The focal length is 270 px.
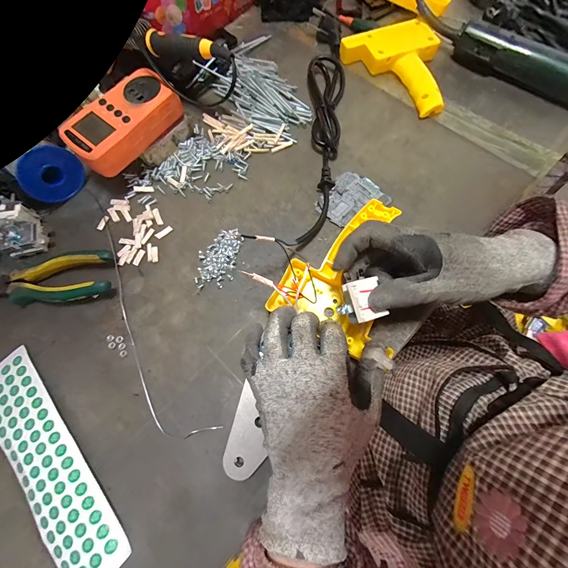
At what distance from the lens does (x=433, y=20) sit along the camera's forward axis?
0.385 meters

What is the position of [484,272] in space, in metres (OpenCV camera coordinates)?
(0.153, -0.008, 0.210)

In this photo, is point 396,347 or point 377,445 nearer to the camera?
point 396,347

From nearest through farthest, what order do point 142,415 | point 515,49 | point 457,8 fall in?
1. point 142,415
2. point 515,49
3. point 457,8

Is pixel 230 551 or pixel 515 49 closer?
pixel 230 551

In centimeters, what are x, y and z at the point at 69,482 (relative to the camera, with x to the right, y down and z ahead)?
(-18.6, 17.2, 23.8)

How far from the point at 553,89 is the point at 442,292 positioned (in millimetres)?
379

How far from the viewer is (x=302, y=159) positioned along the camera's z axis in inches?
13.96

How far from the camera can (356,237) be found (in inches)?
8.86

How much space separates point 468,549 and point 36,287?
17.71 inches

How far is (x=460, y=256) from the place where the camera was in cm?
20.9

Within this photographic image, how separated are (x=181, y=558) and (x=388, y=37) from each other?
2.099ft

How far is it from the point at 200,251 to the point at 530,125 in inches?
17.81

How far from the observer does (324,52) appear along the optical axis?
0.410 m

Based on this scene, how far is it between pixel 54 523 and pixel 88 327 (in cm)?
16.7

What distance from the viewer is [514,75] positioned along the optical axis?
0.371 m

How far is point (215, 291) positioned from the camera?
11.89 inches

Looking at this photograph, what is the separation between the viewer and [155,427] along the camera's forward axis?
0.850 ft

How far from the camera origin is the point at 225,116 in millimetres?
371

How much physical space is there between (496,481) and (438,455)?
0.133m

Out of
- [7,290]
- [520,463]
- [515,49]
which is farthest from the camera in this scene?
[515,49]

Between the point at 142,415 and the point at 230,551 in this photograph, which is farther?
the point at 142,415

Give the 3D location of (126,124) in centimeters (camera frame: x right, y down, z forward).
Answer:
(-16.9, -17.0, 29.4)
